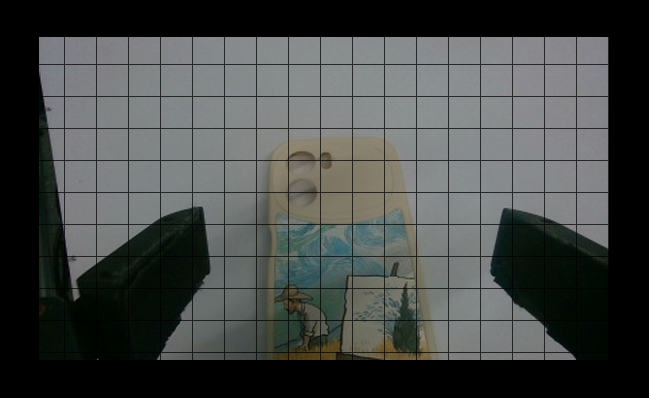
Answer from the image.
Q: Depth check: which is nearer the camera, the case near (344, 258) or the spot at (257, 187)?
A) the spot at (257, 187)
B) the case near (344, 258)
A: B)
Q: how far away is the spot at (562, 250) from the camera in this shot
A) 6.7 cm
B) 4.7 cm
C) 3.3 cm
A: A)
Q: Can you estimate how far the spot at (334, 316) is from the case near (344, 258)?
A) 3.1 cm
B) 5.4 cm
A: A)
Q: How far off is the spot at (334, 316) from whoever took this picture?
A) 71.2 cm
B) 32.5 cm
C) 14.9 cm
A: C)
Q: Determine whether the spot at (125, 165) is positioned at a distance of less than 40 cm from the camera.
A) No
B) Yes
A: B)
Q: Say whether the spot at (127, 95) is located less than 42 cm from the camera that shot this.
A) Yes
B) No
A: A)
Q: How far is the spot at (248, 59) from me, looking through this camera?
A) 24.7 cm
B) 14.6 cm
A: A)
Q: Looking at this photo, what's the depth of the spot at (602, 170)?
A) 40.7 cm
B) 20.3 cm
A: B)
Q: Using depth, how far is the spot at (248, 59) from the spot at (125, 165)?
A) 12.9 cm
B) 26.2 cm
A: A)
